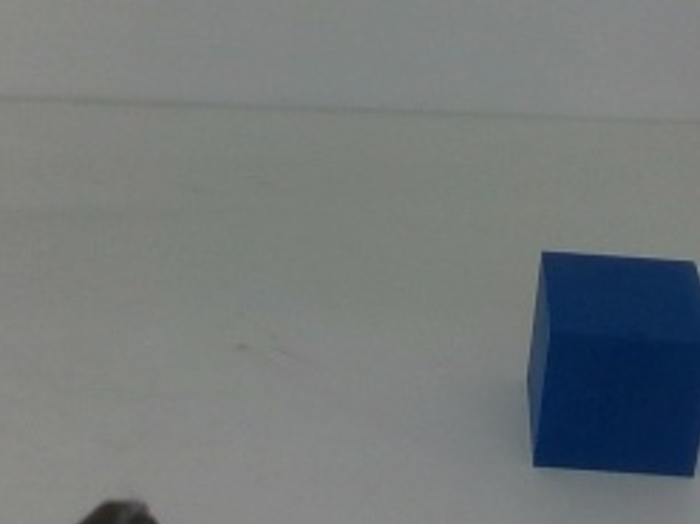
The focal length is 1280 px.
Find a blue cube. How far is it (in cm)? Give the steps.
Position in the image: (619, 361)
Edge pixels: (615, 472), (631, 258)
Apparent size = √((631 - 615)² + (472 - 258)²) = 215 px
True size ≈ 6.8 cm
Depth = focal length × true size / apparent size = 1280 × 6.8 / 215 = 40.5 cm
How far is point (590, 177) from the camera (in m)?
0.59
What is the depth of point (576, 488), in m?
0.39
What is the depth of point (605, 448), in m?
0.39
